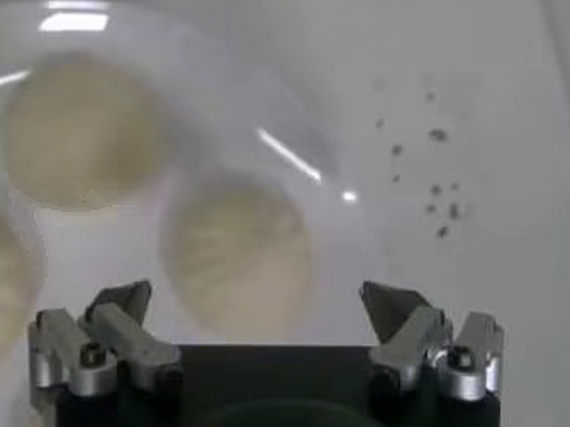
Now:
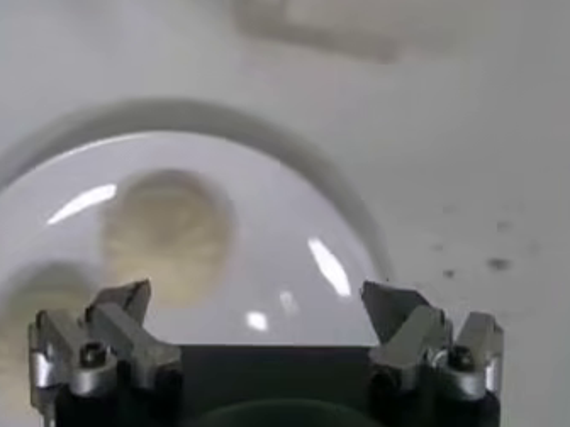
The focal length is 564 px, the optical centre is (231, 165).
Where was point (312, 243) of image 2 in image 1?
[254, 117]
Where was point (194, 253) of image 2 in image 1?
[120, 141]
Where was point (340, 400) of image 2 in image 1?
on the gripper
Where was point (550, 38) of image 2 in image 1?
out of view
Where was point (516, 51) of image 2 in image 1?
out of view
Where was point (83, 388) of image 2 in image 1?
on the gripper
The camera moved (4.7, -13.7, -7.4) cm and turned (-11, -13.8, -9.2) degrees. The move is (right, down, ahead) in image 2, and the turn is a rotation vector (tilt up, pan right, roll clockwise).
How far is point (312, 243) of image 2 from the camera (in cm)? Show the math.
Match in image 1: (254, 117)
Lens distortion: small
Without the rotation = (254, 117) rotated by (11, 13.8, 9.2) degrees = (415, 16)
Parallax in y = 16 − 243 = -227 px
Pixels from centre = 16 − 165 = -149 px
Depth = (focal length × move down − pixels from centre × move ahead) ÷ parallax = (564 × (-13.7) − (-149) × (-7.4)) ÷ (-227) = (-7726.8 − 1102.6) ÷ (-227) = -8829.4 ÷ (-227) = 38.9 cm
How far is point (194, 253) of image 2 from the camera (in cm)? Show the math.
Match in image 1: (120, 141)
Lens distortion: small
Without the rotation = (120, 141) rotated by (11, 13.8, 9.2) degrees = (270, 25)
Parallax in y = 25 − 253 = -228 px
Pixels from centre = 25 − 165 = -140 px
Depth = (focal length × move down − pixels from centre × move ahead) ÷ parallax = (564 × (-13.7) − (-140) × (-7.4)) ÷ (-228) = (-7726.8 − 1036) ÷ (-228) = -8762.8 ÷ (-228) = 38.4 cm
